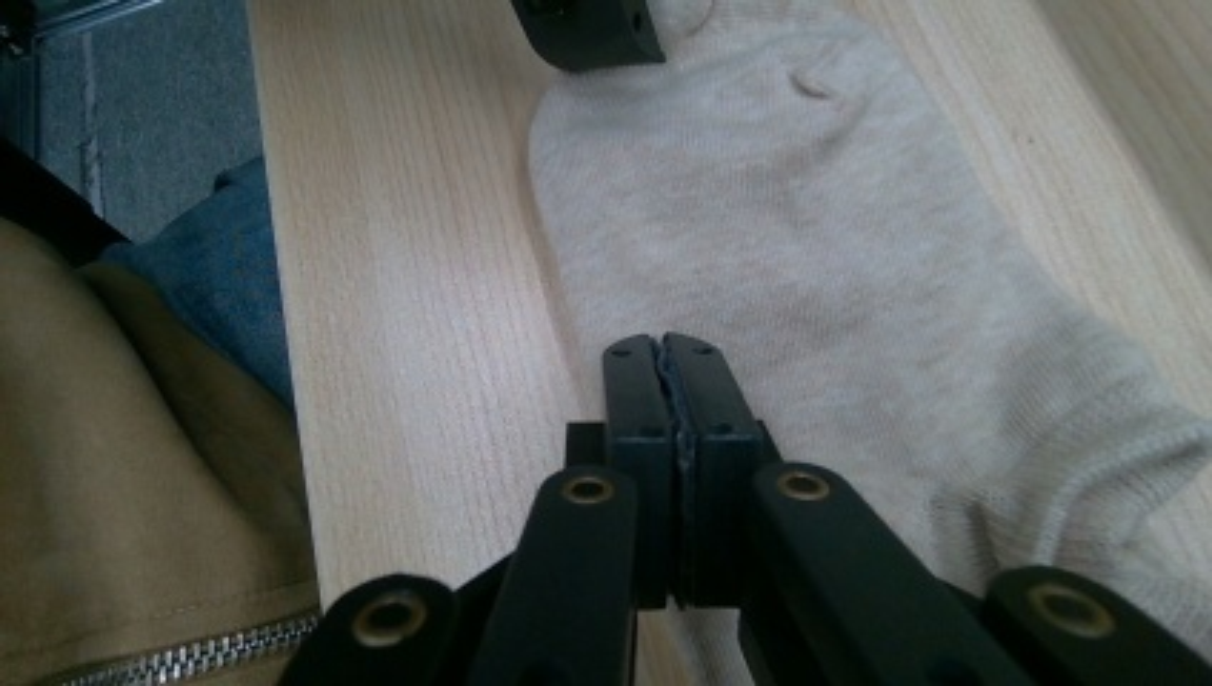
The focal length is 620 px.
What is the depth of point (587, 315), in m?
0.12
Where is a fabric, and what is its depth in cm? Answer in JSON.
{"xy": [773, 221], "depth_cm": 12.2}
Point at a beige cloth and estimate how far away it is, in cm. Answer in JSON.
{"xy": [158, 541], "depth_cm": 14.6}
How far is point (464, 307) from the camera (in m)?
0.13
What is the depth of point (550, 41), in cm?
11.5
